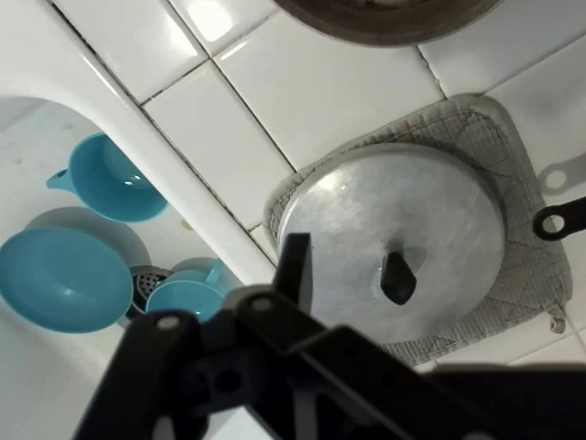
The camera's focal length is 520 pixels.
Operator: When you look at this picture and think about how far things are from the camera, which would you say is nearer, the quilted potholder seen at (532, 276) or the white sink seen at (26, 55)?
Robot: The white sink is closest.
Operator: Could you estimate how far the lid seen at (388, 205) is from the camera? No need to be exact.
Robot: It's roughly 13 in from the lens.
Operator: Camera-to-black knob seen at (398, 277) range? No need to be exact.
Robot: 12 in, roughly.
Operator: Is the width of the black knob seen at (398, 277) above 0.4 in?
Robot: yes
